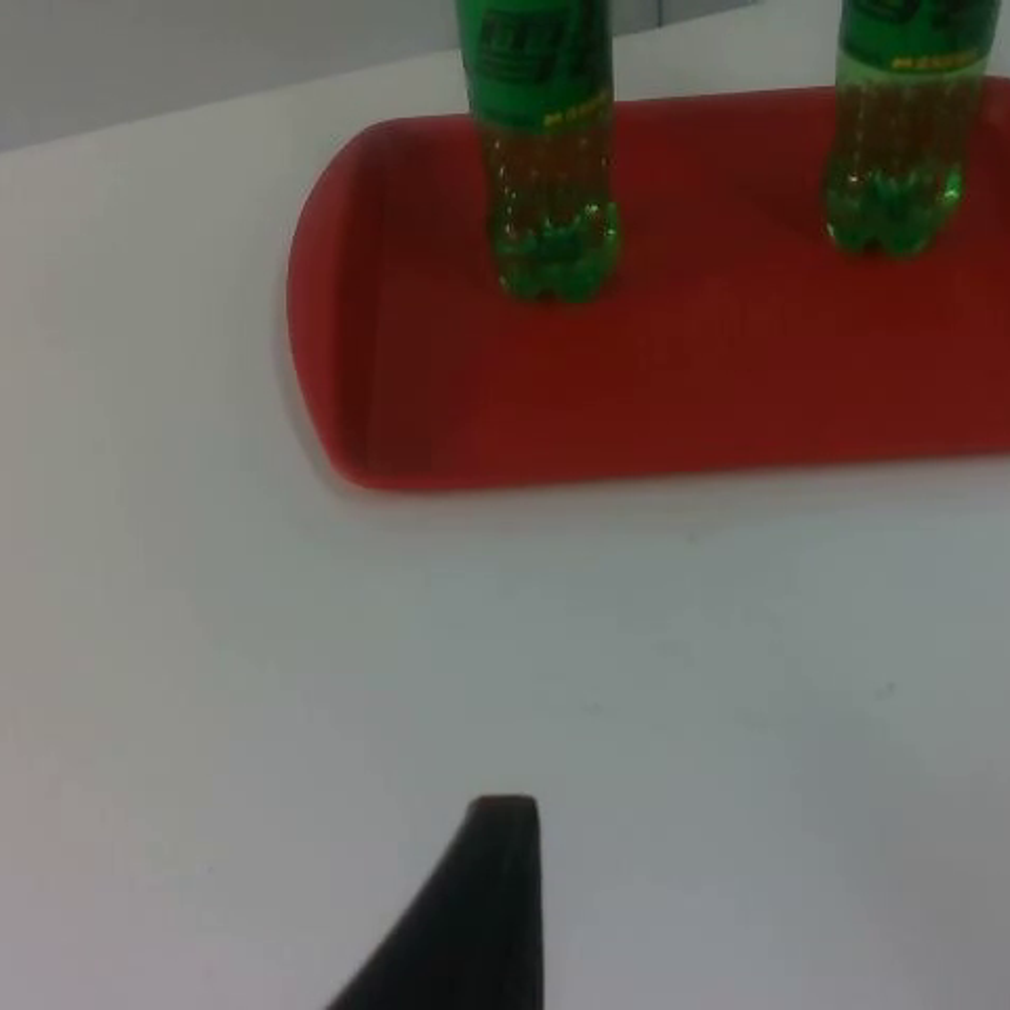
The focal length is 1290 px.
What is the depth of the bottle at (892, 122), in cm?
55.3
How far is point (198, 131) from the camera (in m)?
0.697
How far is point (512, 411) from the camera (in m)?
0.545
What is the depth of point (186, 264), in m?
0.625
